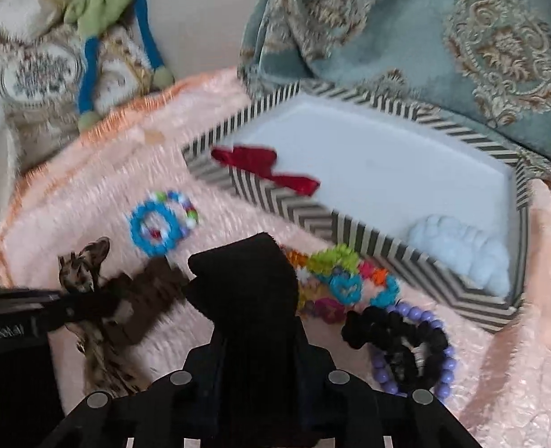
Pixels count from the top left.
Input: What's the depth of the spot at pixel (141, 83) in this frame? Roughly is fine. Reply in plain English.
Output: Looks like 670 mm.
Input: Please report the distance between the lens and the red bow at (264, 165). Roughly is fine. Reply in plain English.
Output: Roughly 277 mm.
Input: Estimate the camera's range to the black scrunchie at (394, 331). Roughly is fine. Reply in plain English.
Output: I'd say 136 mm.
Input: Which is closer to the camera if you compare the striped box at (282, 201) and the pale blue scrunchie at (461, 255)? Reply in plain English.
Output: The pale blue scrunchie, by the look of it.
Input: Judging from the image, how far is the striped box at (282, 201) from the spot at pixel (64, 92)? Roughly is fine. Reply in plain English.
Output: roughly 695 mm
Input: Please give distance of the pale blue scrunchie at (461, 255) from the red bow at (264, 165). Roughly is fine. Reply in plain English.
Output: The distance is about 199 mm.
Input: How far is the spot at pixel (130, 226) located from the black scrunchie at (394, 331)? Roughly is fine. Reply in plain English.
Output: Roughly 243 mm in a straight line.
